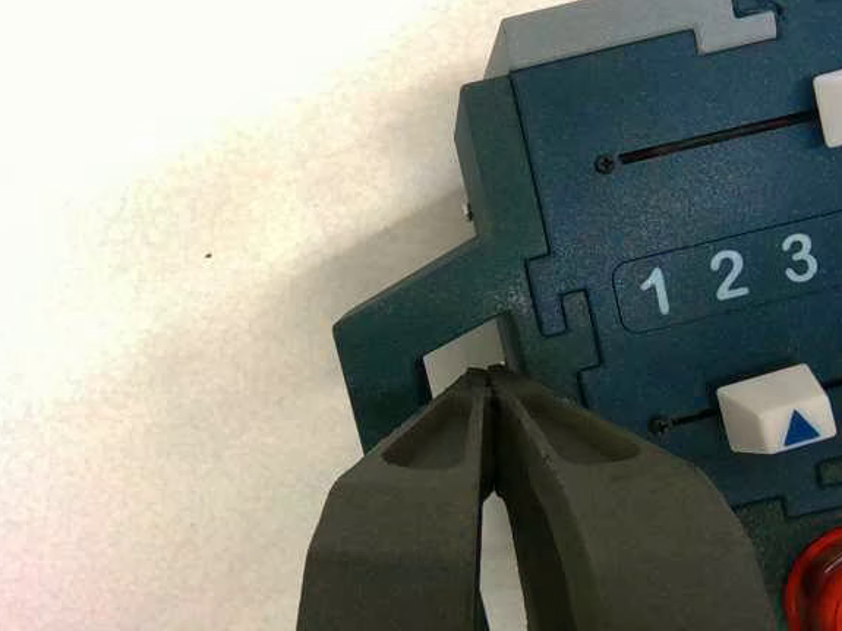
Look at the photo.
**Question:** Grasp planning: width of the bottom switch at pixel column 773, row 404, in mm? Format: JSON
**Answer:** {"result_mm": 20}

